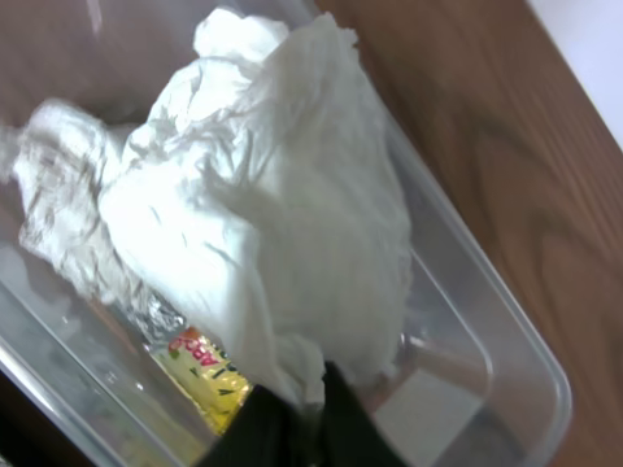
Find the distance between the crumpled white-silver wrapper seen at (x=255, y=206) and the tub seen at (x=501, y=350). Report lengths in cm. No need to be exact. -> 16 cm
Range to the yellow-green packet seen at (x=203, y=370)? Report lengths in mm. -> 193 mm
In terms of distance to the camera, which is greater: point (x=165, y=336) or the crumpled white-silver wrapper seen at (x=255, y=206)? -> Point (x=165, y=336)
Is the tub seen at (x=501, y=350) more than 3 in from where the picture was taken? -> Yes
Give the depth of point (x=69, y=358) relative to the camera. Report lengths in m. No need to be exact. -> 0.19 m
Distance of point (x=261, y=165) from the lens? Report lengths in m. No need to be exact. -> 0.09 m
